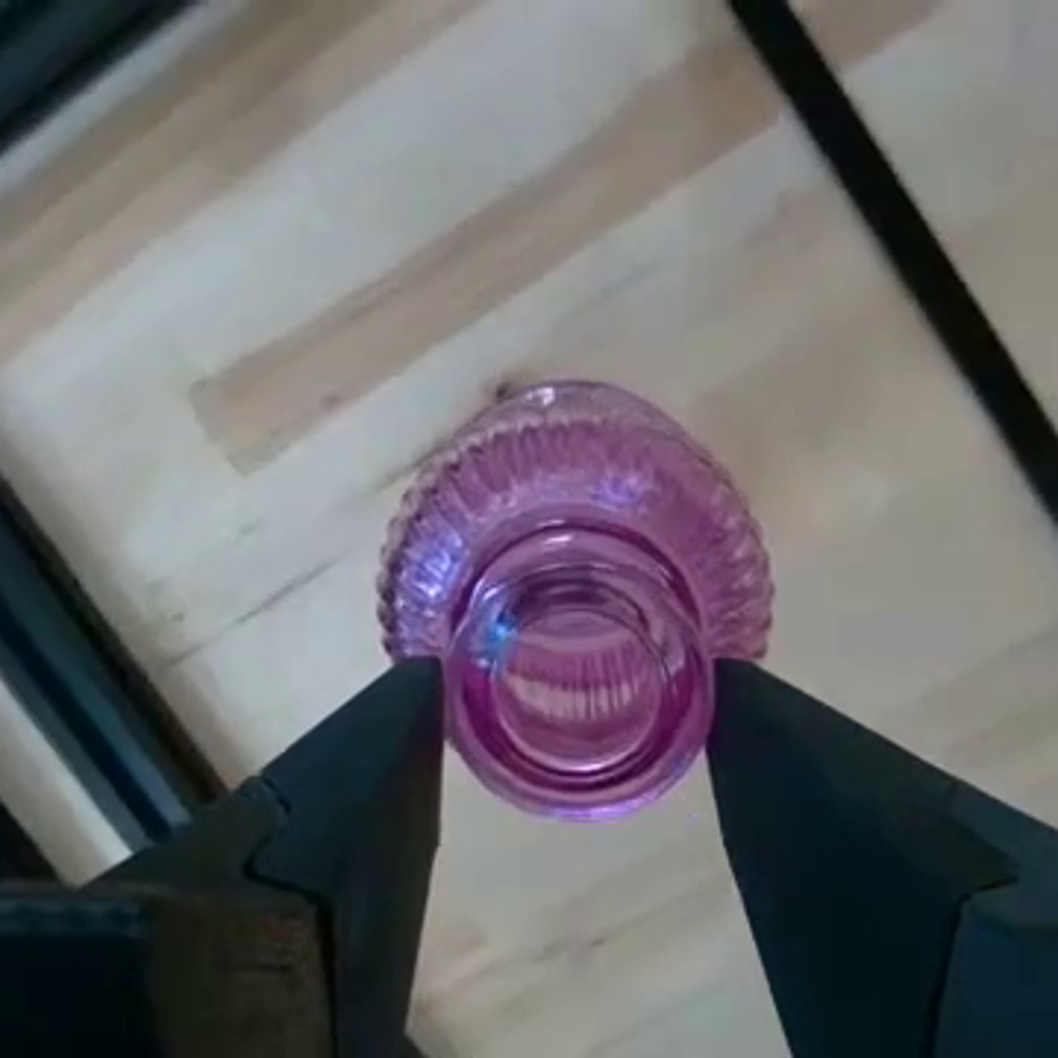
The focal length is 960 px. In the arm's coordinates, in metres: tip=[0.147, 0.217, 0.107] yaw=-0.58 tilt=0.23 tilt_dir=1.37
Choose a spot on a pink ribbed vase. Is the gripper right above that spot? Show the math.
Pink ribbed vase: pixel (580, 601)
Going straight down, the gripper lands at: (590, 703)
Offset right in the image: about -0.002 m
Offset up in the image: about 0.014 m
Image right, in the arm's axes = (cos(yaw), sin(yaw)) = (cos(-0.58), sin(-0.58)) = (0.836, -0.548)
Image up, in the arm's axes = (-sin(yaw), cos(yaw)) = (0.548, 0.836)
Move = offset right * image right + offset up * image up = -0.002 * (0.836, -0.548) + 0.014 * (0.548, 0.836) = (0.006, 0.013) m
New position = tip + move = (0.147, 0.217) + (0.006, 0.013) = (0.153, 0.230) m
Length of the move = sqrt(0.006^2 + 0.013^2) = 0.014 m
Lined up (within 0.02 m)? 0.014 < 0.02, so yes
